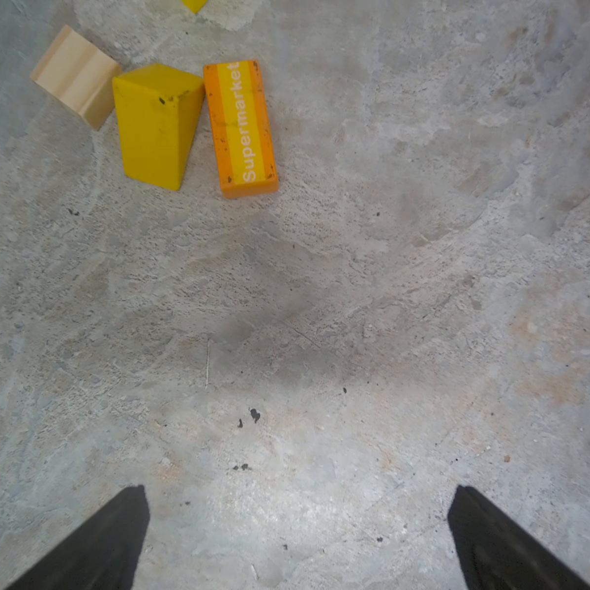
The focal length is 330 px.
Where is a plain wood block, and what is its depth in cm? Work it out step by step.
Position in the image: (73, 76)
Edge pixels: (62, 103), (101, 50)
Apparent size = sqrt((101 - 62)**2 + (103 - 50)**2) = 66 px
True size ~ 3.0 cm
Depth = focal length * true size / apparent size = 330 * 3.0 / 66 = 15.0 cm
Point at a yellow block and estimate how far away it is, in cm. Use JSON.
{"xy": [155, 128], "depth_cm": 15.4}
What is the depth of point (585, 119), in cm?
19.0
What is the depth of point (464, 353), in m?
0.183
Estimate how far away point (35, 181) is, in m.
0.169
